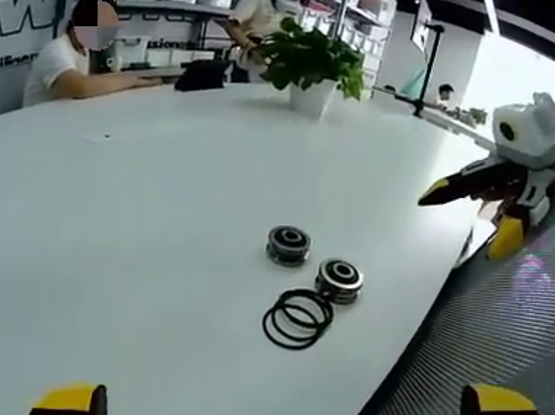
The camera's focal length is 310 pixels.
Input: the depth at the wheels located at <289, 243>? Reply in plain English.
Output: It's about 0.290 meters away.
